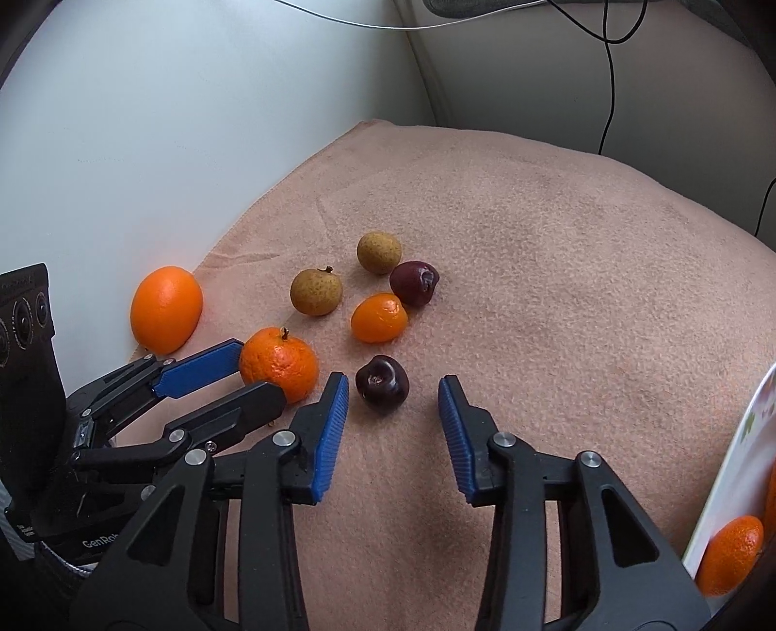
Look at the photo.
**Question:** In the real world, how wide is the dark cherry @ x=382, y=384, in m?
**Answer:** That'd be about 0.021 metres.

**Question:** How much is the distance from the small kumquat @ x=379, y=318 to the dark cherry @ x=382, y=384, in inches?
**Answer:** Somewhere around 1.3 inches.

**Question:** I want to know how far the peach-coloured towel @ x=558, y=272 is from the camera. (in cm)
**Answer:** About 13.6 centimetres.

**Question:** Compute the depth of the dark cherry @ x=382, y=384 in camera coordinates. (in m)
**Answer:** Its depth is about 0.121 metres.

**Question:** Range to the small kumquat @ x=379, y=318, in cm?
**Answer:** Roughly 14.1 centimetres.

